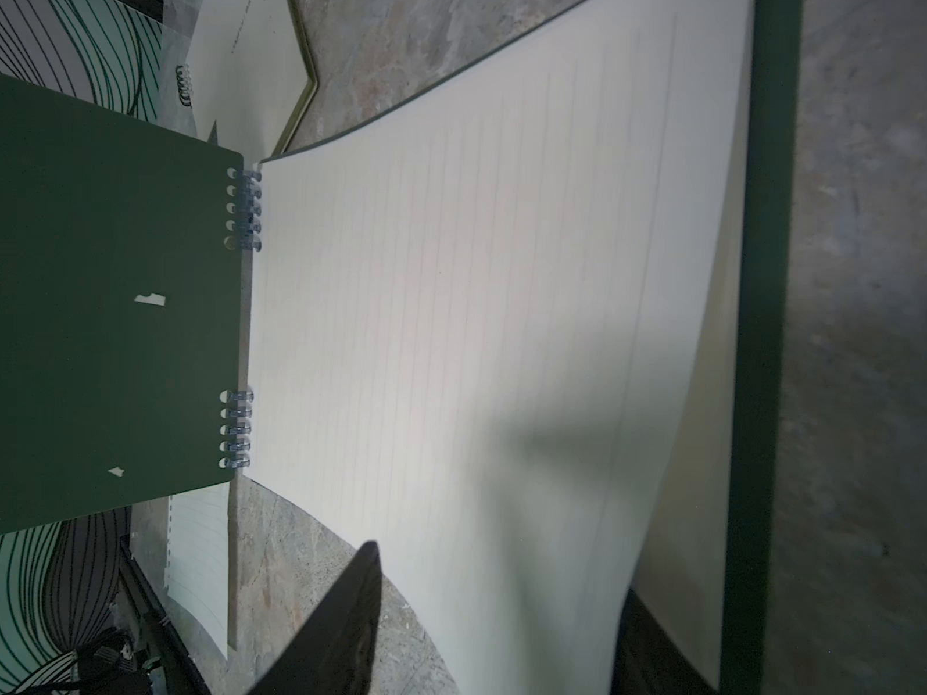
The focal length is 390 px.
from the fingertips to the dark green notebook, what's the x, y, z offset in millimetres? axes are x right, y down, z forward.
(-205, -14, 102)

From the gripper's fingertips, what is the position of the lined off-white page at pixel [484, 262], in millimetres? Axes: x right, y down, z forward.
(3, -74, 30)

